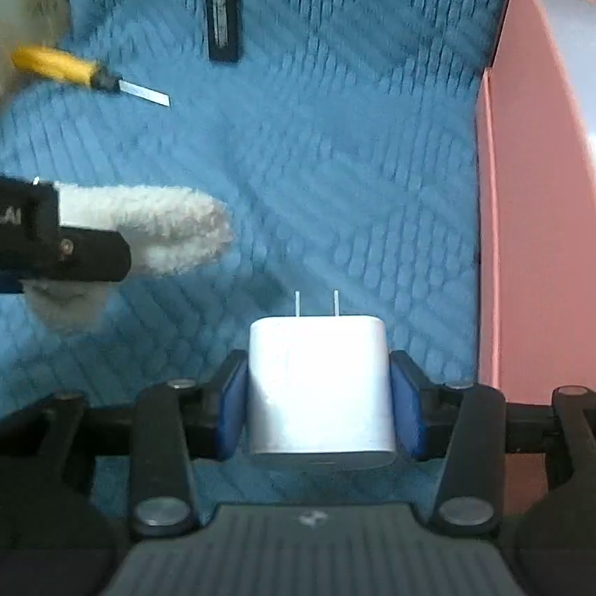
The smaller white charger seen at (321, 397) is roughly 34 mm across.
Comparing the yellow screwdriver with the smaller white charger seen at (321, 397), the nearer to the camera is the smaller white charger.
